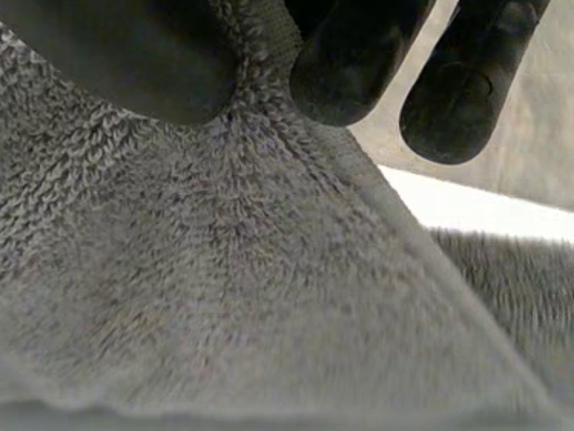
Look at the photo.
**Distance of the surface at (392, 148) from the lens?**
The depth is 70 centimeters.

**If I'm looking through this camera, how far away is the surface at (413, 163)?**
Approximately 69 centimeters.

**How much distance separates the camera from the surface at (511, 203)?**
It's 62 centimeters away.

